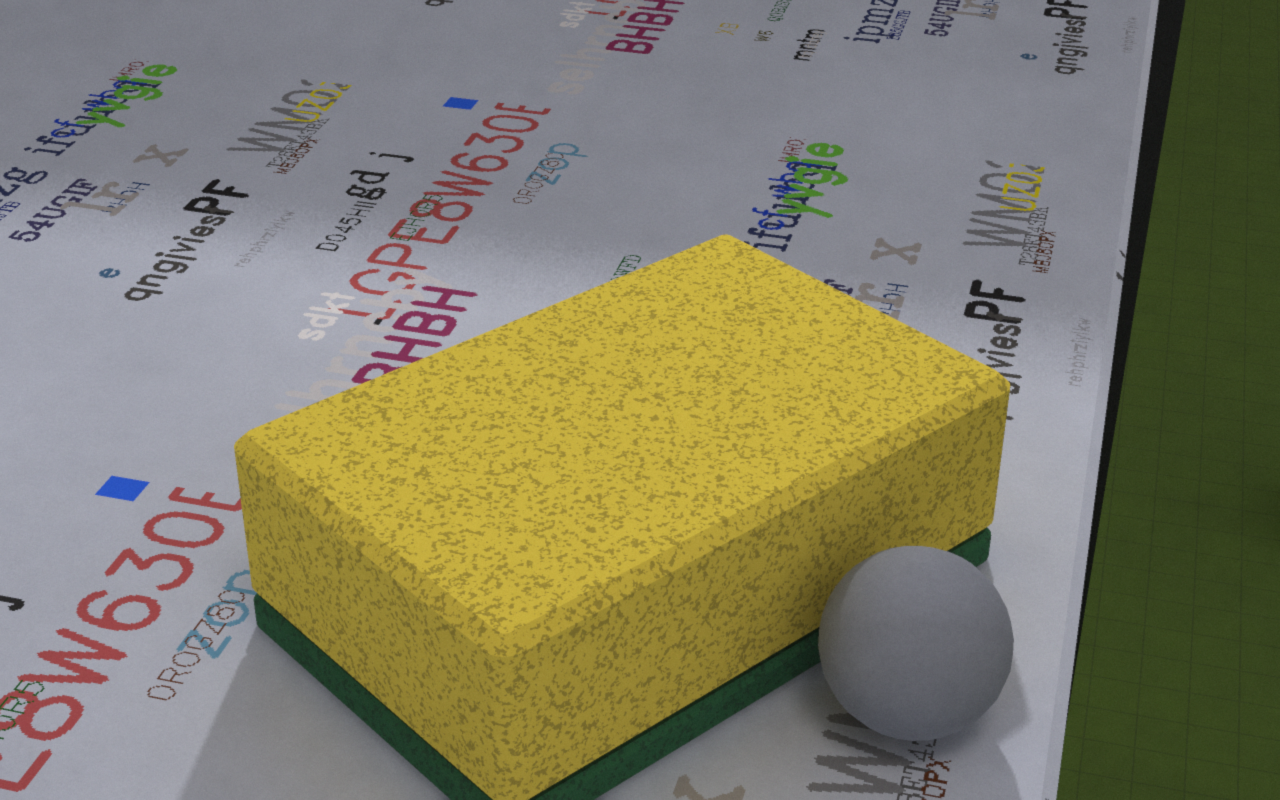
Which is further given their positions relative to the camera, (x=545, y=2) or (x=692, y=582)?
(x=545, y=2)

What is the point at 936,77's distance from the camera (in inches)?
18.38

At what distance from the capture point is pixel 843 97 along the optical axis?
17.96 inches

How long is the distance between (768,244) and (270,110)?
0.427 ft

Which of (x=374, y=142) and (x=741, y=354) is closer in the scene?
(x=741, y=354)

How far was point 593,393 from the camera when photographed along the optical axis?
0.279 m

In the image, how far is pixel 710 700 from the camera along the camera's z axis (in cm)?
26.6

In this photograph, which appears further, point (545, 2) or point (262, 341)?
point (545, 2)

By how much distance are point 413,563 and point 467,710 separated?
0.065 ft

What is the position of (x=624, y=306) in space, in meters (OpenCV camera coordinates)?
(-0.002, -0.015, 0.301)

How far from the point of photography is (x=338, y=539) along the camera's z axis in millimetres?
254

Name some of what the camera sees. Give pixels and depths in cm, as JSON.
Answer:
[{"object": "ball", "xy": [916, 643], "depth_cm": 25.2}]

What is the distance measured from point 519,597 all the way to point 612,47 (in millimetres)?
268

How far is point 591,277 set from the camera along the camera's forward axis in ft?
1.248

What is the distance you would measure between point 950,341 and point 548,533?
133mm

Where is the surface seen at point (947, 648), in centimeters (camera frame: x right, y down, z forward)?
(4.0, 3.3, 25.2)

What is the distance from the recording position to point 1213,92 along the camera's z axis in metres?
2.661

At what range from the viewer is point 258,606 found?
0.930 feet
